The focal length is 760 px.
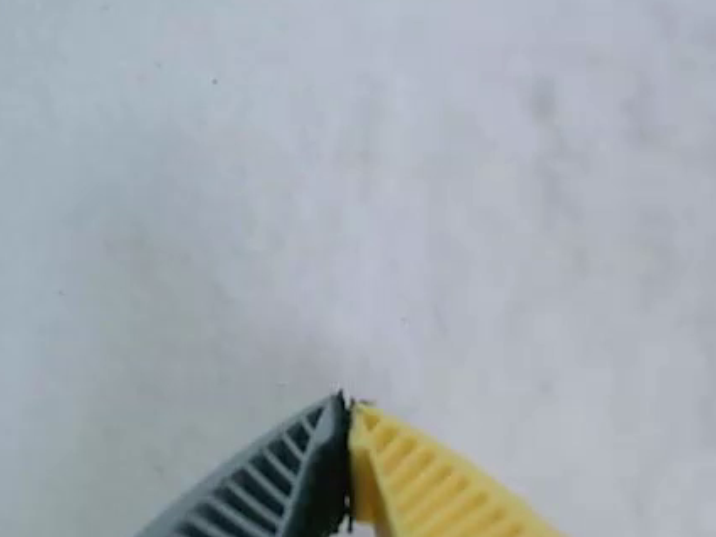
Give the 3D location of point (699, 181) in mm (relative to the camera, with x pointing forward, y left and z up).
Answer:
(183, -83, 21)

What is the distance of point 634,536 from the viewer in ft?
0.51

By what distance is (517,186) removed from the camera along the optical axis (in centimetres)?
19.9

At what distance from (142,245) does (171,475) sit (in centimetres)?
7.1

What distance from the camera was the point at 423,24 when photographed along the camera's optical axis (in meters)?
0.23

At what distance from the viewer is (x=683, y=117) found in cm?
19.1

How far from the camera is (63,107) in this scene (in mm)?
267

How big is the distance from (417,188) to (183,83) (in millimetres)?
94

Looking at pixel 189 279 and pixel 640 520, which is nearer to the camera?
pixel 640 520

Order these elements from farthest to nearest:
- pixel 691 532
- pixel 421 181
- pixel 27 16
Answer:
pixel 27 16 → pixel 421 181 → pixel 691 532

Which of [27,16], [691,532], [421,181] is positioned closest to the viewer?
[691,532]

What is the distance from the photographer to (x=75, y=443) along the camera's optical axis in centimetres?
20.7

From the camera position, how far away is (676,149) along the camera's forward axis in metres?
0.19

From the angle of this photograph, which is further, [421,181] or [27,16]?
[27,16]

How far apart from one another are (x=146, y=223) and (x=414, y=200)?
0.08 m

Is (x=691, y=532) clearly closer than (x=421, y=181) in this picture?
Yes

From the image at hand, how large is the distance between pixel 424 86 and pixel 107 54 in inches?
4.65

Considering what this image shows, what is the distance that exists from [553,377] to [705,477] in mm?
38

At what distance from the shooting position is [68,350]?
220mm

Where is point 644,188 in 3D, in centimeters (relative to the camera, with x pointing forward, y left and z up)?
(18.7, -7.1, 2.0)

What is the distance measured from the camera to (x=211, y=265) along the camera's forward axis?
221 mm

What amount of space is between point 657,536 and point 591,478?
17 millimetres

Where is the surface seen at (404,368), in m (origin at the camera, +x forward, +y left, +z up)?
(0.189, -0.012, -0.025)
